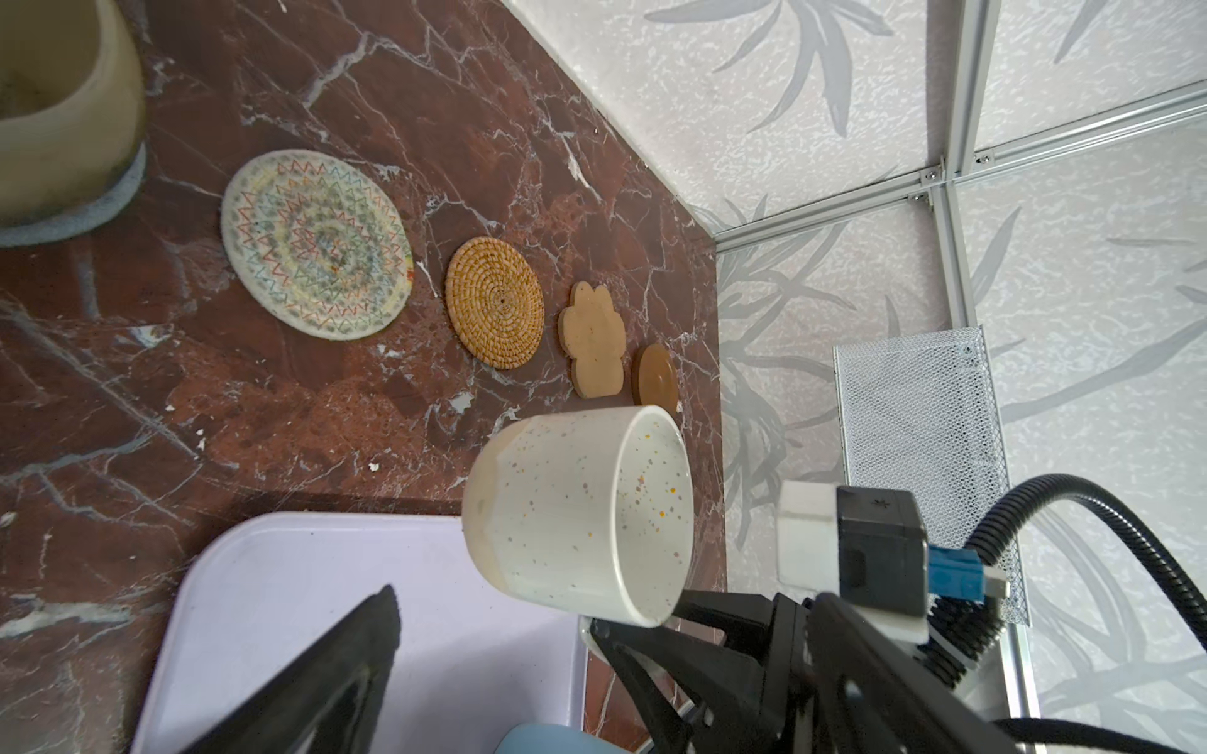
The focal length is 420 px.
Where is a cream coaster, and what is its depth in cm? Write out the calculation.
Pixel: (316, 245)
Opposite edges: (268, 311), (367, 176)
Size in the image = sqrt((367 - 268)^2 + (311 - 176)^2) = 167 px
Real size ≈ 10.5 cm
Depth = focal length * real size / size in the image = 420 * 10.5 / 167 = 26.4 cm
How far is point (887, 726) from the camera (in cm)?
7.0
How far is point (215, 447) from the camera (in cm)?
21.3
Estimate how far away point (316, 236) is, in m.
0.253
